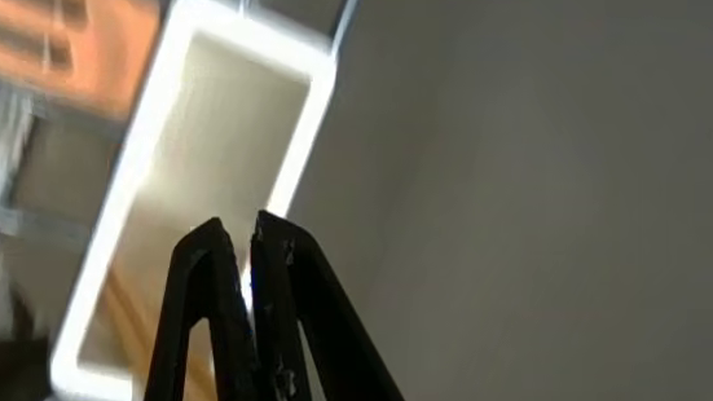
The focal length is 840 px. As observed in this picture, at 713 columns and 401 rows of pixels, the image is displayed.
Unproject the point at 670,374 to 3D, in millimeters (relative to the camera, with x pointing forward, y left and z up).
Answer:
(258, -88, -50)

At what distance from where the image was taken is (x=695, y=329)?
0.257 m

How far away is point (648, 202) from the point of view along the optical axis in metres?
0.282

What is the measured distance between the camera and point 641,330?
0.269 meters

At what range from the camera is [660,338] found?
10.37 inches

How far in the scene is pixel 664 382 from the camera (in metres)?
0.258

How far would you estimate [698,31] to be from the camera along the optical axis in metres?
0.290

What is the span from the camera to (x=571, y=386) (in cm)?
28.1

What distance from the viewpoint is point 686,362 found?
25.5 centimetres

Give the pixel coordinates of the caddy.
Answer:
[202,188]

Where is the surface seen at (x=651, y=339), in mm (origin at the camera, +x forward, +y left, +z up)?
(265, -85, -42)
